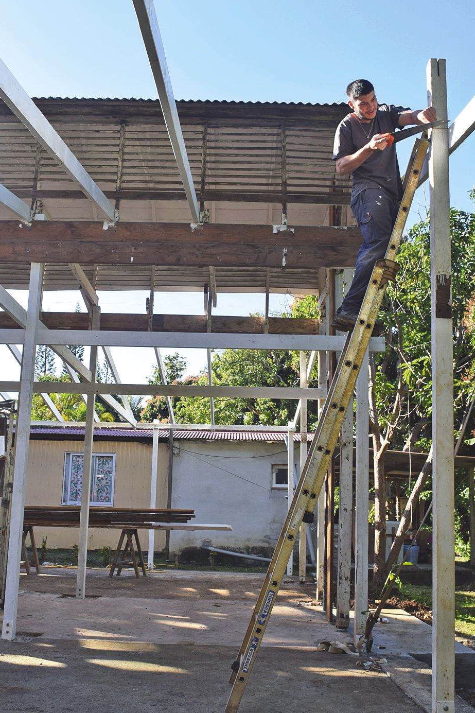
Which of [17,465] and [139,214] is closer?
[17,465]

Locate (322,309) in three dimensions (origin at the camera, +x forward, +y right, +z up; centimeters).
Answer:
(991, 121, 67)

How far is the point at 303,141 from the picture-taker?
7832 mm

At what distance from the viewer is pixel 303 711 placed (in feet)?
13.5

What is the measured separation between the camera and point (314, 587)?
11372 millimetres

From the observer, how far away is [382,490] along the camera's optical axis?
10.5m

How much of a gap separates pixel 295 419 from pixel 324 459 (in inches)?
352

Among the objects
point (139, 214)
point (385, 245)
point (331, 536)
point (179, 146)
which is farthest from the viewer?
point (139, 214)

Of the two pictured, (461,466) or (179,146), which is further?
(461,466)

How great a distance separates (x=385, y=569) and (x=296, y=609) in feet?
5.08

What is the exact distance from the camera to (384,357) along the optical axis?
13.9 metres

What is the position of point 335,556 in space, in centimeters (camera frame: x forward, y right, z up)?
(1360, 194, -395)

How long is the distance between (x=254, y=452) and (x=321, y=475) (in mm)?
13555

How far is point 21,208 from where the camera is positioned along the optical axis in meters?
6.72

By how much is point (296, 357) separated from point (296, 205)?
11283 millimetres

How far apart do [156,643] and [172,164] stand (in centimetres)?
514

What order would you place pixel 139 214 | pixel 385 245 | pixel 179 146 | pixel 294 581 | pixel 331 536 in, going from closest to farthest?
pixel 385 245 < pixel 179 146 < pixel 331 536 < pixel 139 214 < pixel 294 581

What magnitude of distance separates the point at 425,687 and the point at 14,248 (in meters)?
5.30

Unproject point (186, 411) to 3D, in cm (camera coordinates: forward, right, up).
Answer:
(2506, -188, -201)

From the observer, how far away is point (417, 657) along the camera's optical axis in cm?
584

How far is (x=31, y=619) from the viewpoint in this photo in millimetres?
7253

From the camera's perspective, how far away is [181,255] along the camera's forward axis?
23.3 ft

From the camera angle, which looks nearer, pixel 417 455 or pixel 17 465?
pixel 17 465
